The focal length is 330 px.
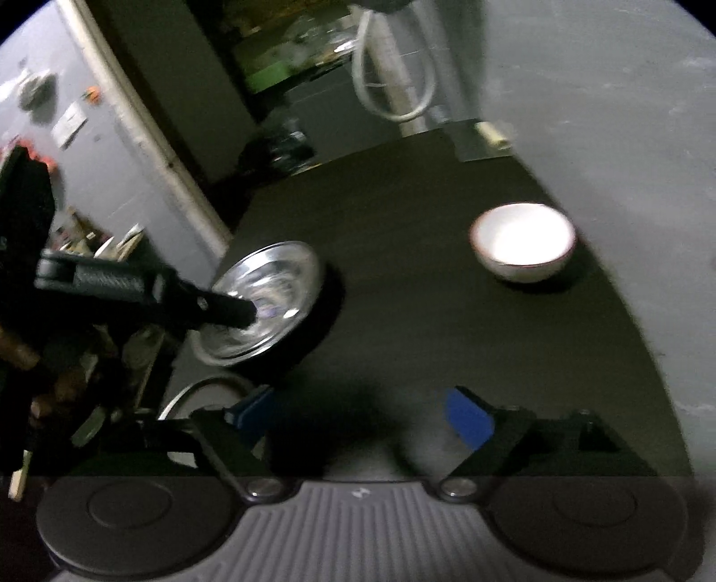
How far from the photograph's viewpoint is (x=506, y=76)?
30.6 centimetres

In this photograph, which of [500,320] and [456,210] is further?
[456,210]

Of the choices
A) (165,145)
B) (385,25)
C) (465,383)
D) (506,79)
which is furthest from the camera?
(165,145)

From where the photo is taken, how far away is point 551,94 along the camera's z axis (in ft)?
0.727

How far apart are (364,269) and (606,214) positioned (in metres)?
0.244

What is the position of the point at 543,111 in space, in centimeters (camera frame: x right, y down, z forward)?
(18.4, -20.5, 25.8)

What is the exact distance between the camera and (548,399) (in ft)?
0.621

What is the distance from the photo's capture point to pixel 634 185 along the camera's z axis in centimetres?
15.7

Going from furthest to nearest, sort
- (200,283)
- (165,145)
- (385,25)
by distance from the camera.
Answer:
(200,283) > (165,145) > (385,25)

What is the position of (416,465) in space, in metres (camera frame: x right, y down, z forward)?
(0.034, 0.100, 0.196)

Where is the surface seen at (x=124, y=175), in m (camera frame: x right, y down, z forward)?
(-0.791, -0.448, 0.818)

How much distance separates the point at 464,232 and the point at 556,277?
0.113 m

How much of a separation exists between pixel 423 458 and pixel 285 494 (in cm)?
16.6

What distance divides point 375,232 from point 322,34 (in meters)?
1.901

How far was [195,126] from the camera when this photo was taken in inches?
59.79

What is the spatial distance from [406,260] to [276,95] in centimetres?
196.6

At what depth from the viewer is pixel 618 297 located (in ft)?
0.690

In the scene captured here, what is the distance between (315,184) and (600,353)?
0.515 metres

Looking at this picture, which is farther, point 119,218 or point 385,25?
point 119,218

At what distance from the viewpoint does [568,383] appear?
0.624 feet

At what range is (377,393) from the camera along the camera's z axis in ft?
0.802

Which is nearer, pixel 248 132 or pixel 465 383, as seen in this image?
pixel 465 383

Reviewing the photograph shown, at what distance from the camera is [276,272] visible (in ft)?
1.231
